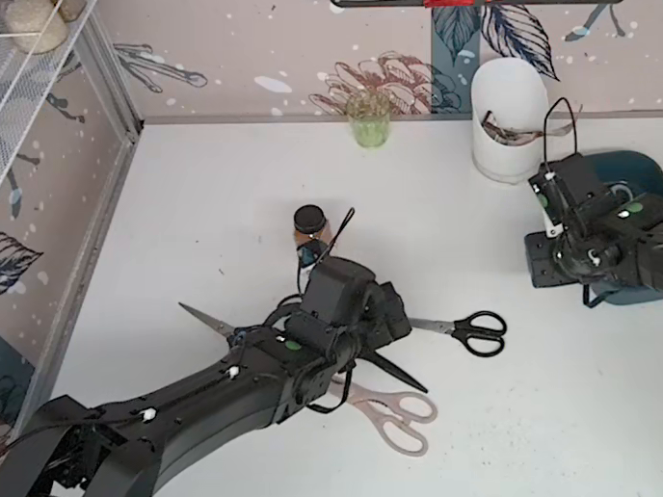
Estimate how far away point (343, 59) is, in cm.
119.5
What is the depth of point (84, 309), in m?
1.003
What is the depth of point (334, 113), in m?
1.276
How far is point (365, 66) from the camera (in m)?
1.210
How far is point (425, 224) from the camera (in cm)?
107.6
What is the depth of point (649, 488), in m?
0.838
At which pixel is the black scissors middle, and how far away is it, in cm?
(482, 330), 96.5 cm
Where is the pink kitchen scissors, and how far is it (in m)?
(395, 416), 0.894 m
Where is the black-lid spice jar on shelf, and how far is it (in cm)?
(32, 23), 84.0 cm
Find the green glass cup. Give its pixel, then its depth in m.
(369, 133), 1.147 m
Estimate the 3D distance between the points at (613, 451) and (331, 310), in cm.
42.3
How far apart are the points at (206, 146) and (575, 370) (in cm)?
72.3
